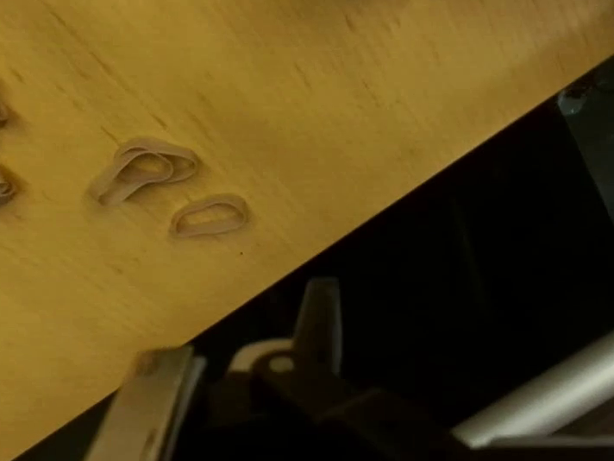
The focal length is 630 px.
Please tell me the depth of the yellow wooden table located at x=366, y=78 as seen from the camera. In cm, please.
Answer:
Approx. 43.0 cm.
How far into the scene is the silver metal rail located at x=608, y=368, counting from the camera, in cm?
Answer:
Approx. 38.2 cm.
What is the distance between the camera and the spot at x=228, y=178, in cm?
Answer:
Approx. 46.1 cm.
Which sits closer to the camera, the spot at x=131, y=8 or the spot at x=240, y=210, in this frame?
Answer:
The spot at x=131, y=8.
